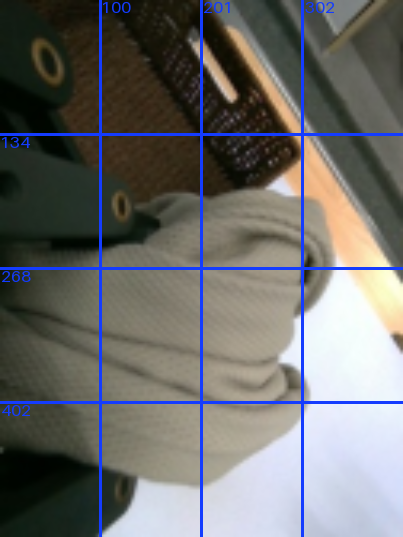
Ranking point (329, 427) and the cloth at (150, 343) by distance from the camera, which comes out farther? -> point (329, 427)
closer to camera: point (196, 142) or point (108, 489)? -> point (108, 489)
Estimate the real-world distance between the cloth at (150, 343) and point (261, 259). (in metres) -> 0.03
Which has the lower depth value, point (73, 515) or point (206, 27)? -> point (73, 515)
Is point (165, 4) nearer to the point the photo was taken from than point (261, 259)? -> no
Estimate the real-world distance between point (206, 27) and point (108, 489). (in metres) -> 0.40
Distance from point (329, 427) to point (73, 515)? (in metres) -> 0.51
